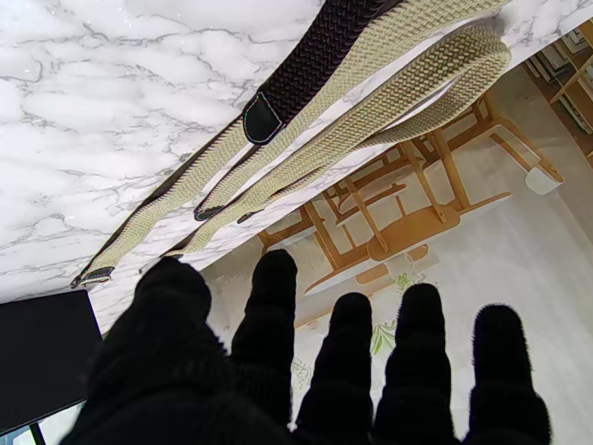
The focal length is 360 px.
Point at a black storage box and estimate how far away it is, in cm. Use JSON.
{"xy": [13, 349], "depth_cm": 42.0}
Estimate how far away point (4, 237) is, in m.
0.300
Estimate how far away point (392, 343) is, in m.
0.645
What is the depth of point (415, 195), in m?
0.669
